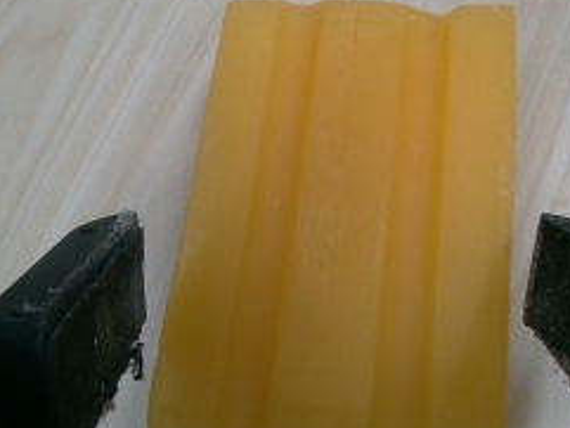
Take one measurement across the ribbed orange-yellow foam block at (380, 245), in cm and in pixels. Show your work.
Physical size: about 6.8 cm
Edge pixels: (183, 237), (507, 251)
Size in pixels = sqrt((507 - 183)^2 + (251 - 237)^2) = 324 px
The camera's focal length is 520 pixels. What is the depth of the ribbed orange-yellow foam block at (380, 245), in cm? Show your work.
Distance = focal length * physical size / size in pixels = 520 * 6.8 / 324 = 10.9 cm
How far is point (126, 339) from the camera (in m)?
0.09
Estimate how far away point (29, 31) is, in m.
0.18
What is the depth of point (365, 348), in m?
0.10
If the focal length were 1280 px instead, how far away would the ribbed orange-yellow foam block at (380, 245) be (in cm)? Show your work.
Distance = focal length * physical size / size in pixels = 1280 * 6.8 / 324 = 26.9 cm
